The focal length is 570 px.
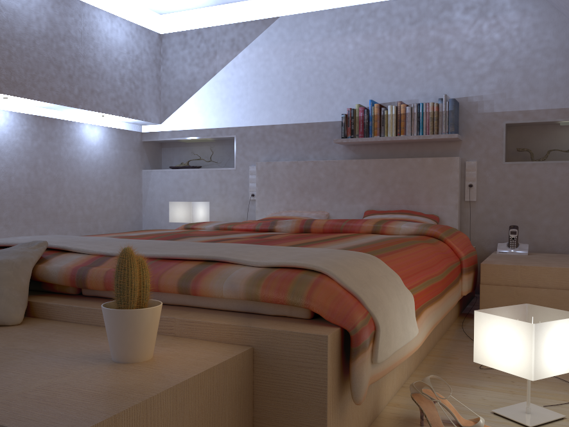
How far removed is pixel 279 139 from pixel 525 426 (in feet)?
11.1

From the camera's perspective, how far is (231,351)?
4.73 ft

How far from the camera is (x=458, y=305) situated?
3331 mm

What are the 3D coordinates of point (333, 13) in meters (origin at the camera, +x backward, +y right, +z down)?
(-4.57, 0.39, -1.59)

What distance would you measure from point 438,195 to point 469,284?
111cm

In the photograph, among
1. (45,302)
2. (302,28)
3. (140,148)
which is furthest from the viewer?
(140,148)

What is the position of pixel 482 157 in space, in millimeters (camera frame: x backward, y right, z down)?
(-4109, 1425, -399)

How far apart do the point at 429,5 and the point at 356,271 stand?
10.4 ft

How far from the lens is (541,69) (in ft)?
12.9

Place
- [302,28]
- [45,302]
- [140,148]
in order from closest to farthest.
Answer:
[45,302]
[302,28]
[140,148]

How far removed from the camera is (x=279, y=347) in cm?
146

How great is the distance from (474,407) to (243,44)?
12.5 ft

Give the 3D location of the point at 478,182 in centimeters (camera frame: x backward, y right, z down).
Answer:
(-413, 140, -22)

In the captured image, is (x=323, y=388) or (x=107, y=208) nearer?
(x=323, y=388)

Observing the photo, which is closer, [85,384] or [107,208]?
[85,384]

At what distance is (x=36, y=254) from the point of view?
194 centimetres

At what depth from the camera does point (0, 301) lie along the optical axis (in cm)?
172

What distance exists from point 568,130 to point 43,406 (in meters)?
4.09

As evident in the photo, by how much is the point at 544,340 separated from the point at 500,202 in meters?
2.54

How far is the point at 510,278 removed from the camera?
10.4ft

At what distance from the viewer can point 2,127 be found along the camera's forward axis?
13.3 feet

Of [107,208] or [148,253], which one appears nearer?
[148,253]

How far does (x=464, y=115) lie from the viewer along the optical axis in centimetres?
415
